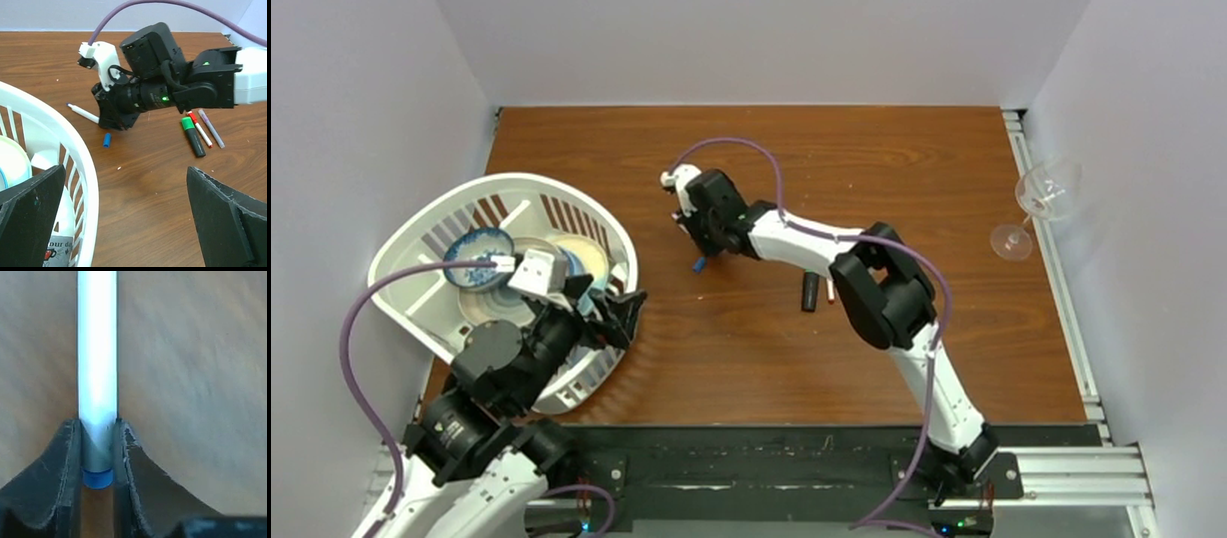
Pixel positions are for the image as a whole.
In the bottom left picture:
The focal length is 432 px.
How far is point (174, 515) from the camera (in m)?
0.073
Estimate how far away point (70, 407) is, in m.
0.151
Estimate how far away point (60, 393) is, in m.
0.150
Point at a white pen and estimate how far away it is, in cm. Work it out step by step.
Location: (97, 306)
Opposite edges: (77, 316), (117, 316)
Apparent size = 117 - 77 = 40 px
Physical size ~ 1.3 cm
Distance from the camera = focal length * physical size / apparent size = 432 * 1.3 / 40 = 14.0 cm
